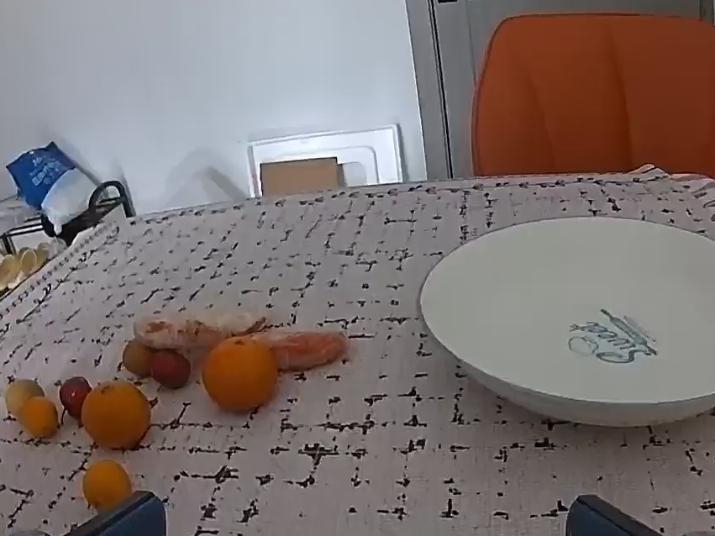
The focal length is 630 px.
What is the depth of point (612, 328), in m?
0.323
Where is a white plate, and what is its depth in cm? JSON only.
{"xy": [607, 322], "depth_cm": 32.9}
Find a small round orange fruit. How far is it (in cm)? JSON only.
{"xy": [118, 417], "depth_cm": 29.0}
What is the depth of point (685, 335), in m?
0.305
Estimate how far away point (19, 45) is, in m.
1.673
